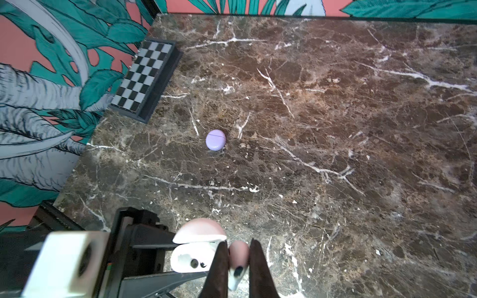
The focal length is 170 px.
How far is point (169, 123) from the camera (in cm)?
47.5
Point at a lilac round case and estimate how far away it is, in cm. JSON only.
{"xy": [216, 137], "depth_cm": 40.0}
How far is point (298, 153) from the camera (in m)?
0.363
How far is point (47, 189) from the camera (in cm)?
51.3
